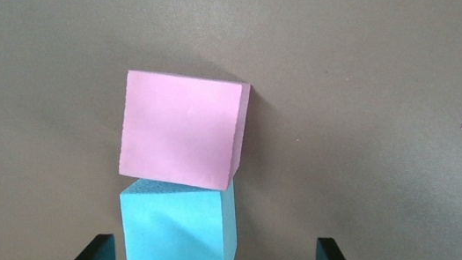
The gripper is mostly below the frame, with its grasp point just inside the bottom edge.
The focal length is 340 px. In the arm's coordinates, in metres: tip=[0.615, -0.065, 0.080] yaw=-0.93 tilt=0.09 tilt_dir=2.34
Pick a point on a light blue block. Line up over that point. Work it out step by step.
Light blue block: at (179, 226)
Spot straight below the gripper: (225, 227)
Offset right in the image ≈ -0.025 m
Offset up in the image ≈ 0.001 m
Image right, in the arm's axes = (cos(yaw), sin(yaw)) = (cos(-0.93), sin(-0.93)) = (0.598, -0.802)
Image up, in the arm's axes = (-sin(yaw), cos(yaw)) = (0.802, 0.598)
Move = offset right × image right + offset up × image up = -0.025 × (0.598, -0.802) + 0.001 × (0.802, 0.598) = (-0.014, 0.021) m
Target = tip + move = (0.615, -0.065) + (-0.014, 0.021) = (0.601, -0.044) m
Distance to move = √((-0.014)² + 0.021²) = 0.025 m
Lined up before the move (within 0.02 m)? 0.025 ≥ 0.02, so no
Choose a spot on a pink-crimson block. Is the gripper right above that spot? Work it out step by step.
Pink-crimson block: at (183, 122)
Spot straight below the gripper: (225, 227)
Offset right in the image ≈ -0.020 m
Offset up in the image ≈ 0.062 m
Image right, in the arm's axes = (cos(yaw), sin(yaw)) = (cos(-0.93), sin(-0.93)) = (0.598, -0.802)
Image up, in the arm's axes = (-sin(yaw), cos(yaw)) = (0.802, 0.598)
Move = offset right × image right + offset up × image up = -0.020 × (0.598, -0.802) + 0.062 × (0.802, 0.598) = (0.038, 0.053) m
Target = tip + move = (0.615, -0.065) + (0.038, 0.053) = (0.653, -0.012) m
Distance to move = √(0.038² + 0.053²) = 0.065 m
Lined up (within 0.02 m)? 0.065 ≥ 0.02, so no
